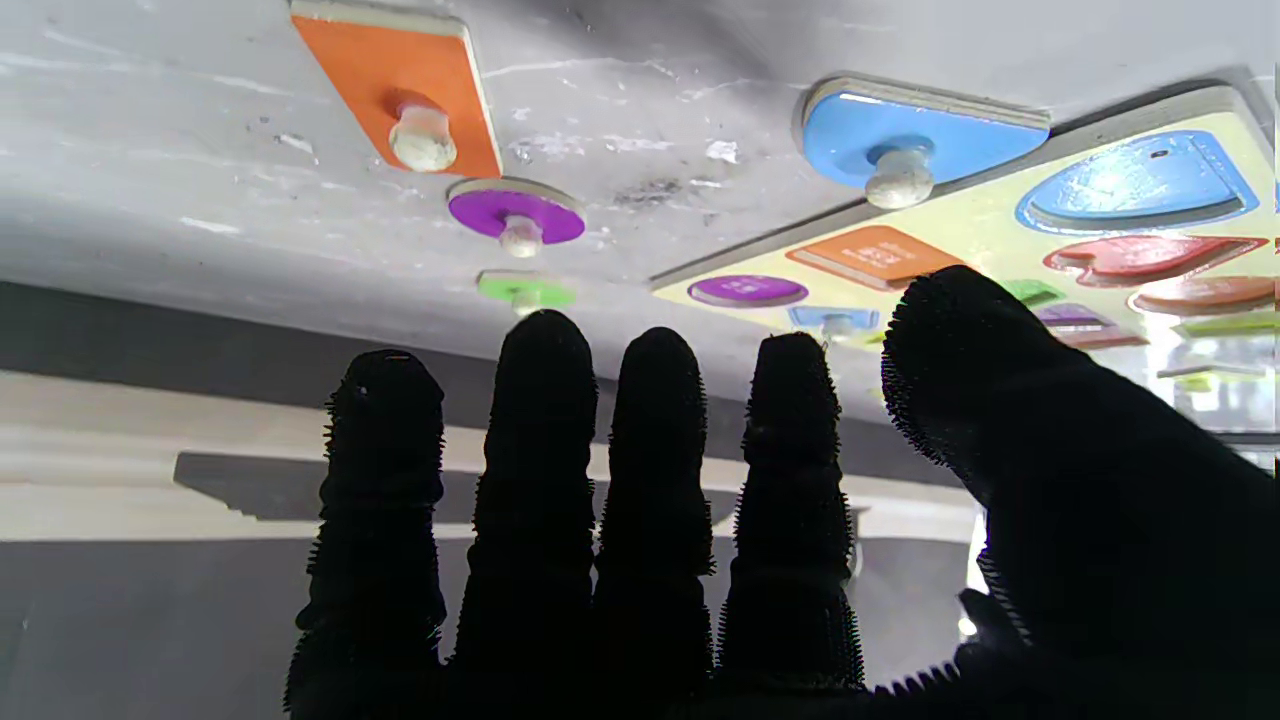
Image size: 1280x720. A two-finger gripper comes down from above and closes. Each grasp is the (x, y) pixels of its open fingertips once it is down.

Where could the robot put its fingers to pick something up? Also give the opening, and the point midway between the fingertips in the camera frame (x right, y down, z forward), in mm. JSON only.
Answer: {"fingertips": [[863, 205], [936, 143]], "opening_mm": 30, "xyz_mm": [61, -44, 126]}

